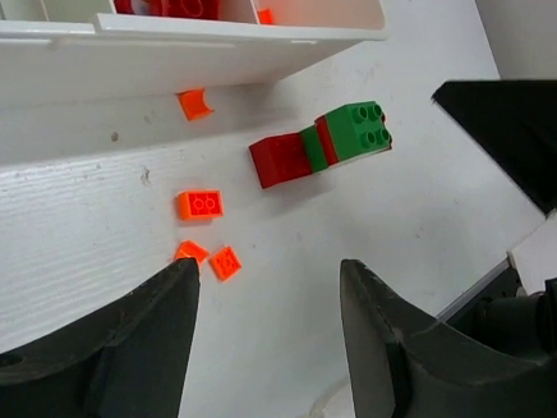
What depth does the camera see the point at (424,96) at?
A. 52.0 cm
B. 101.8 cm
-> A
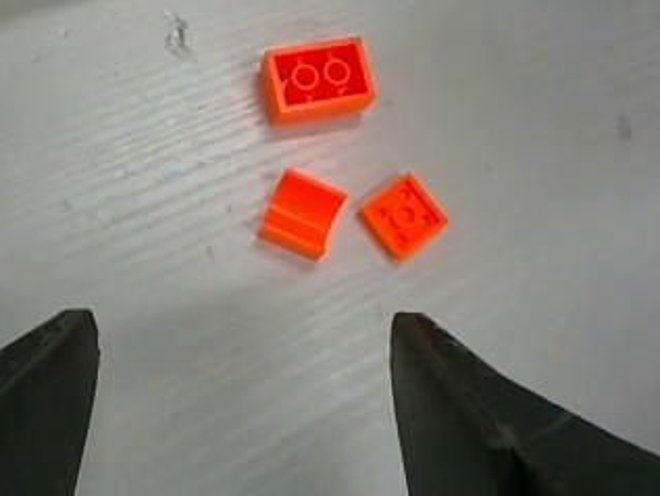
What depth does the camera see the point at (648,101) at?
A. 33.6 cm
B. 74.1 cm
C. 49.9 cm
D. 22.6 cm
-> D
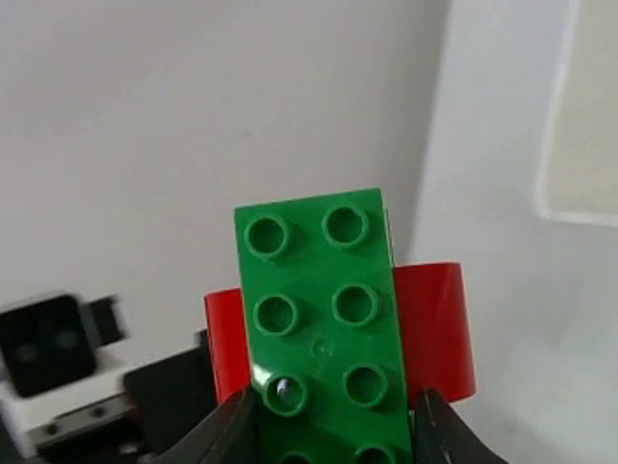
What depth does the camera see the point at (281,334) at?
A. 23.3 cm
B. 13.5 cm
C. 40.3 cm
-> B
